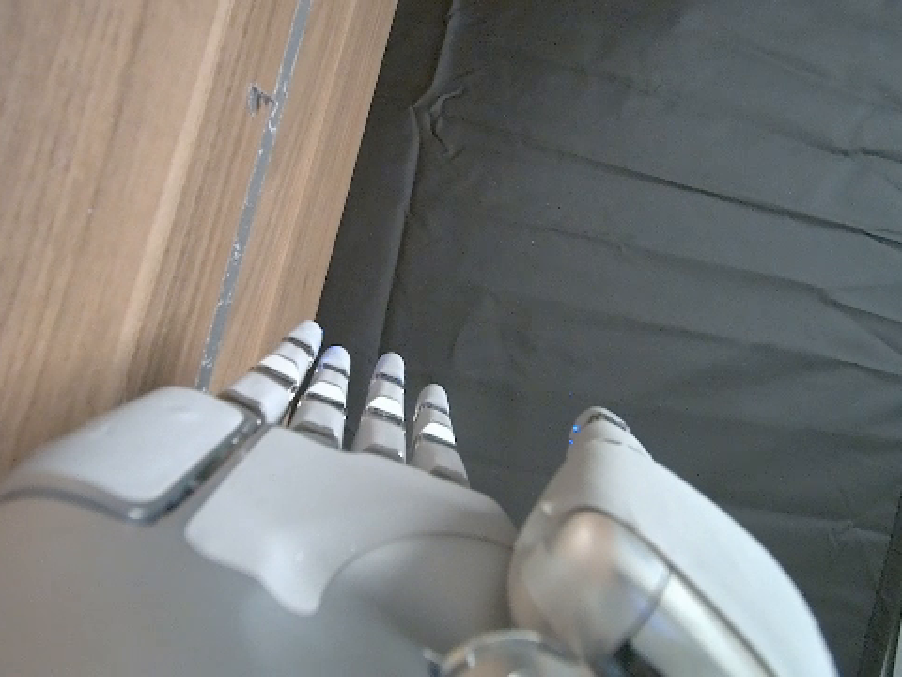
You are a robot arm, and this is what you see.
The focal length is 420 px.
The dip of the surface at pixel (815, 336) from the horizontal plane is 87 degrees.
